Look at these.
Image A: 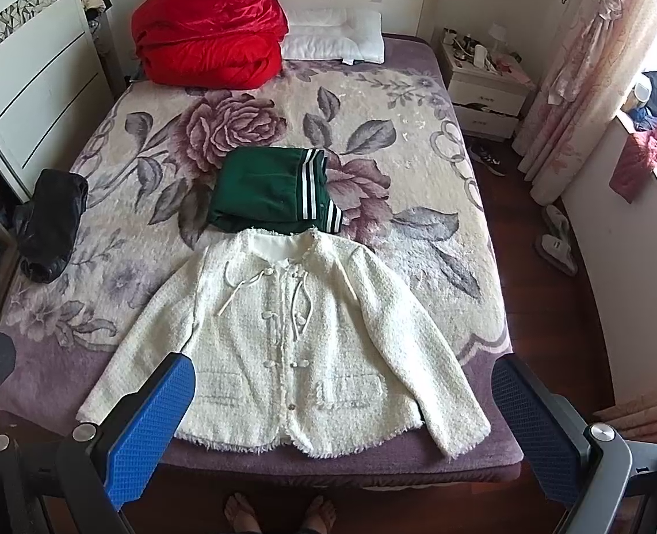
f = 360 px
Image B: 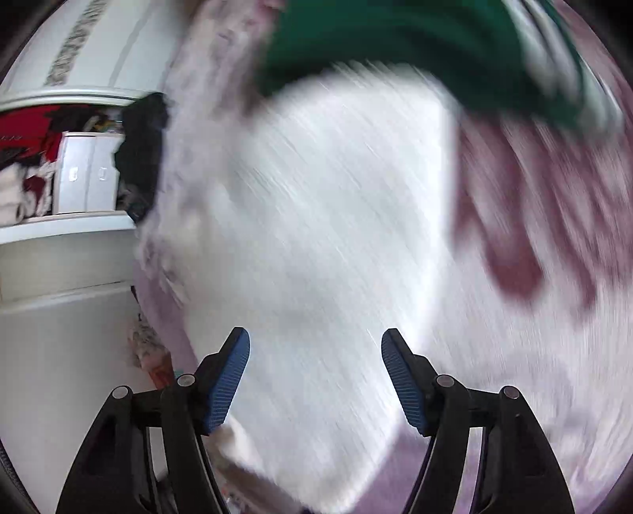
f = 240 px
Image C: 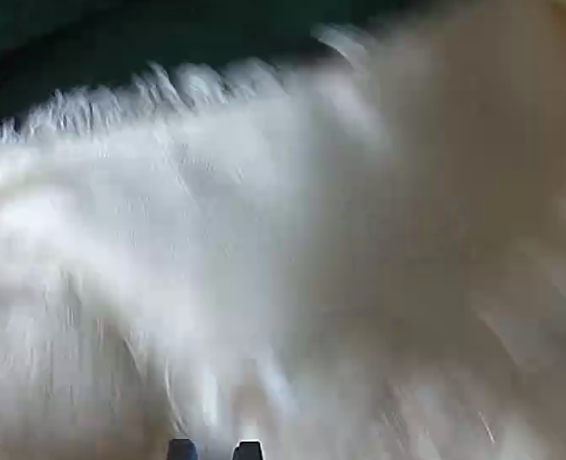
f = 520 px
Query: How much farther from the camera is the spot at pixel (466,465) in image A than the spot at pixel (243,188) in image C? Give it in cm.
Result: 58.1 centimetres
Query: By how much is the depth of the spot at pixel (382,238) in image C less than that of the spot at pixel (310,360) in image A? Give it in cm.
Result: 72.9 centimetres
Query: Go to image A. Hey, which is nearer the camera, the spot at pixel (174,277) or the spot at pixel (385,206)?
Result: the spot at pixel (174,277)
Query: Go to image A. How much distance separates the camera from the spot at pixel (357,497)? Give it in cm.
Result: 111.6 centimetres
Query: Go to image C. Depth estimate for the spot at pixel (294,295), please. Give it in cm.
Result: 13.9 centimetres
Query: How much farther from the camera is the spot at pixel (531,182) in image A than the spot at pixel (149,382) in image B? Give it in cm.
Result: 54.7 centimetres
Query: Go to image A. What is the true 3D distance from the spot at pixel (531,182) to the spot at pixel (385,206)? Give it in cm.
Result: 140.0 centimetres
